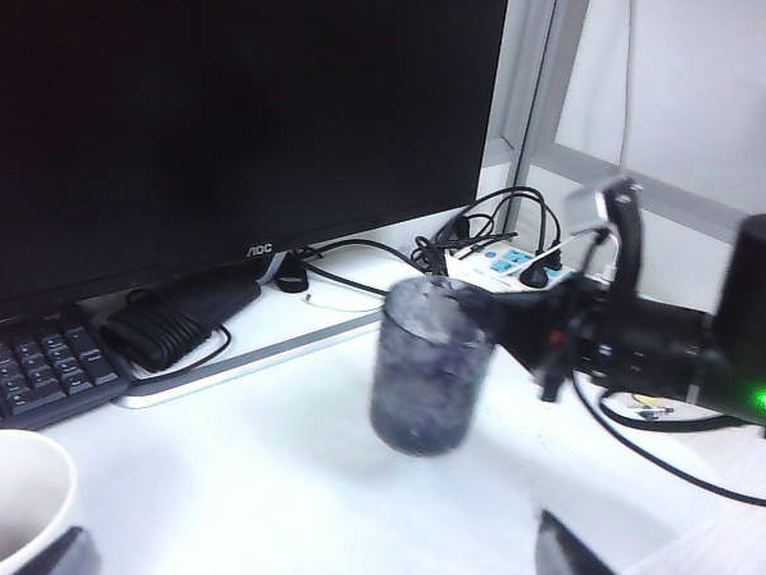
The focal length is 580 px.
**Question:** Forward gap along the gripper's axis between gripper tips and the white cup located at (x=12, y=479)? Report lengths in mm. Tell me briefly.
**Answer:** 146 mm in the pointing direction.

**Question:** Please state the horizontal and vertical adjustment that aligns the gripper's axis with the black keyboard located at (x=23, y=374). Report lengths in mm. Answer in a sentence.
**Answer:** It's 260 mm left and 188 mm down in the gripper's frame.

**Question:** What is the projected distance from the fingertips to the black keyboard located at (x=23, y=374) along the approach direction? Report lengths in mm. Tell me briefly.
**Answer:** Approx. 304 mm.

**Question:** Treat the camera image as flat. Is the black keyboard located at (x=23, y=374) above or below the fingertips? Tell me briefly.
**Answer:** The black keyboard located at (x=23, y=374) appears above the fingertips in the camera image.

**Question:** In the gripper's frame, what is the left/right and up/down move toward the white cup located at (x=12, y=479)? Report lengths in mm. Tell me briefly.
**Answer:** You'd move 168 mm left and 138 mm down.

